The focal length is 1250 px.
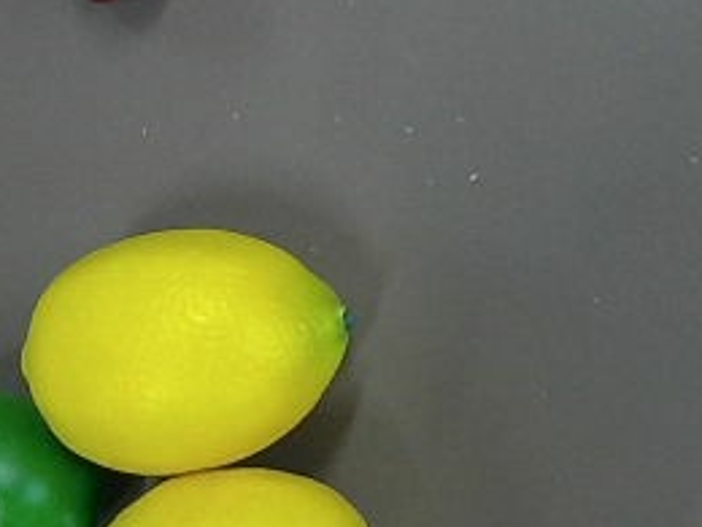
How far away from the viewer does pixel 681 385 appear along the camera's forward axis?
34.1 centimetres

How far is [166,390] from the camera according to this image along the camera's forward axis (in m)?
0.333

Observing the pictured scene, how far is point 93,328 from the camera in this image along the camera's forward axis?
0.339m

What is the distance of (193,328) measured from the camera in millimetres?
333

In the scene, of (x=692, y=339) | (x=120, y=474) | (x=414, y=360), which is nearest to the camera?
(x=692, y=339)

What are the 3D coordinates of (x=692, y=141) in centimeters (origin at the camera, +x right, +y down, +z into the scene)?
(9.6, -3.5, 34.4)

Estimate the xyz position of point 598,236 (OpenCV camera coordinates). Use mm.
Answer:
(70, -8, 352)

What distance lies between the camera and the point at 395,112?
1.232 ft

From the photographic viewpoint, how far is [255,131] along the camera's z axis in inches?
15.40

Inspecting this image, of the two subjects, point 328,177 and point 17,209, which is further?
point 17,209

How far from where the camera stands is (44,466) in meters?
0.367

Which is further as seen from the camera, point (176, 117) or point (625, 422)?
point (176, 117)

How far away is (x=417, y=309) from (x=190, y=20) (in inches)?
4.54

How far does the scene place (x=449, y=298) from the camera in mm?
367

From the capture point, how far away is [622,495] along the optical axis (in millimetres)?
346

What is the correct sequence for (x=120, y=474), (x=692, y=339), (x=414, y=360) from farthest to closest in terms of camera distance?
(x=120, y=474) → (x=414, y=360) → (x=692, y=339)

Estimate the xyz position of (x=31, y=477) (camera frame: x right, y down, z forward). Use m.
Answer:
(-0.088, 0.060, 0.365)

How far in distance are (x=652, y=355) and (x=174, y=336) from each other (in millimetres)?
130

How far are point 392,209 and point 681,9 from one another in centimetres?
10.2

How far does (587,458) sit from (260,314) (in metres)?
0.101

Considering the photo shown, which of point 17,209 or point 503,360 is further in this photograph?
point 17,209

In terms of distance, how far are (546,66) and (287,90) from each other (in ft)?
0.263

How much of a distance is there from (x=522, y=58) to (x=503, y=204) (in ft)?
0.140
